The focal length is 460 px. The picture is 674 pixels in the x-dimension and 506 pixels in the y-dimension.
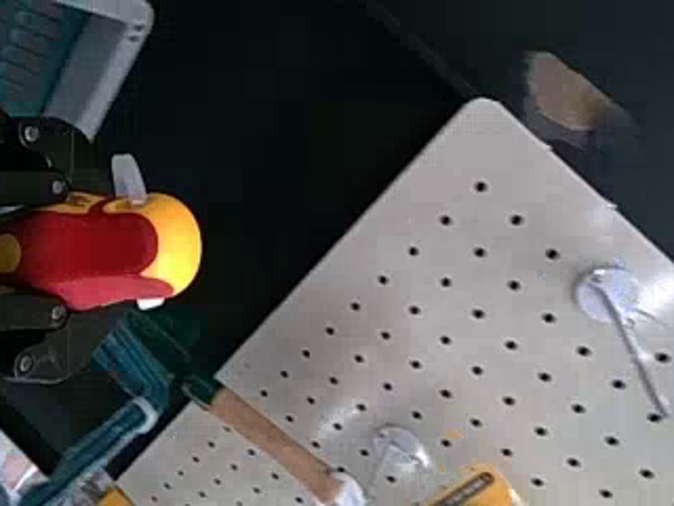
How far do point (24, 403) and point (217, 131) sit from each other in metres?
0.416

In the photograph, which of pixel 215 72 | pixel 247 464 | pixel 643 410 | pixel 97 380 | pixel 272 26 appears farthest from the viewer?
pixel 97 380

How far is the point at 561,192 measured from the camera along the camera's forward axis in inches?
10.42

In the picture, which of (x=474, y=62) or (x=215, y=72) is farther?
(x=215, y=72)

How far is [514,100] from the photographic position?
28.5cm

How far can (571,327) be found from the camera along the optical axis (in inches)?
11.15

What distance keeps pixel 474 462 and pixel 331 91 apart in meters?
0.282

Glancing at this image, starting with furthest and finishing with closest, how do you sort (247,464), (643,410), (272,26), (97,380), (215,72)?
(97,380) > (247,464) > (215,72) > (272,26) > (643,410)

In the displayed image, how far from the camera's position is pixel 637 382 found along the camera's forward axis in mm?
281

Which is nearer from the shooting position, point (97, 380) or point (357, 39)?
point (357, 39)

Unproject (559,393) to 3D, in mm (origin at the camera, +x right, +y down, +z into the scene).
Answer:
(142, 90, 297)

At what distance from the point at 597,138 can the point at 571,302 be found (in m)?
0.100

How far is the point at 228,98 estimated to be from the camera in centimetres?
34.1

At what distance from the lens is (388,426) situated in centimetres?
34.2

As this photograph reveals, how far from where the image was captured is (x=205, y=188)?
370 millimetres

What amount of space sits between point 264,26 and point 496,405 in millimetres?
307

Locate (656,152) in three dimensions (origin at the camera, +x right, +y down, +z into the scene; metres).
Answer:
(0.186, -0.059, 0.271)

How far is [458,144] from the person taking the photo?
274 millimetres

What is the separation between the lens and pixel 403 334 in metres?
0.319

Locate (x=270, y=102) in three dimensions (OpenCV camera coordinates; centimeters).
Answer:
(-4.9, -11.0, 33.1)

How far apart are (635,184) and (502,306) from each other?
0.107 metres

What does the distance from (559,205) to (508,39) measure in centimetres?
10.5
